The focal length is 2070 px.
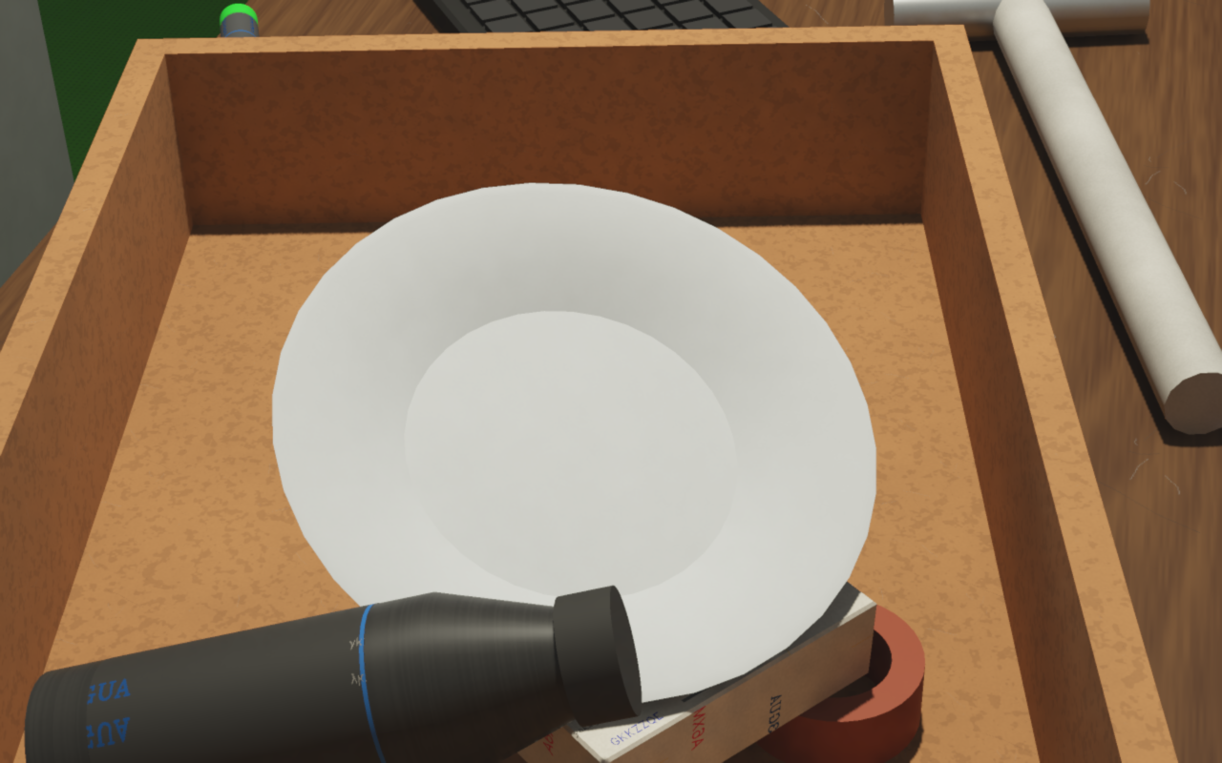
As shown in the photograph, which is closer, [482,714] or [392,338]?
[482,714]

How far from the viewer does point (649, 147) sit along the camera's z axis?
76.3cm

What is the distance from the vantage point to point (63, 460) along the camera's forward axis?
2.000 ft

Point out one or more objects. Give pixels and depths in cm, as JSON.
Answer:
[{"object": "bottle", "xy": [351, 687], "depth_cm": 45.4}]

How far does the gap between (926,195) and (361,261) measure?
10.96 inches

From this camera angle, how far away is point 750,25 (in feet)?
2.890

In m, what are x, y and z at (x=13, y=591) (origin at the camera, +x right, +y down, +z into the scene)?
(-0.162, 0.057, 0.561)

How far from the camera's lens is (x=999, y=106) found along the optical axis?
0.852 meters

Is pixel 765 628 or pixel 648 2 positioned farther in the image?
pixel 648 2

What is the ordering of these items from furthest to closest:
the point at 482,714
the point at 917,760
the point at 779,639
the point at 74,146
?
the point at 74,146 > the point at 917,760 > the point at 779,639 > the point at 482,714

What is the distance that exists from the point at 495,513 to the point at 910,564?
0.145 meters

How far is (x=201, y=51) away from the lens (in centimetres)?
74.4

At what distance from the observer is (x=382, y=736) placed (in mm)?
453

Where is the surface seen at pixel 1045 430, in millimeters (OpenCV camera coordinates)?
(116, 13, 549)

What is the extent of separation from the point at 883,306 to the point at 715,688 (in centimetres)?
25.1

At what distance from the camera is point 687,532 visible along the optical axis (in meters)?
0.543

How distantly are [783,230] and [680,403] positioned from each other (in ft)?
0.724

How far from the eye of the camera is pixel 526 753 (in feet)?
1.713
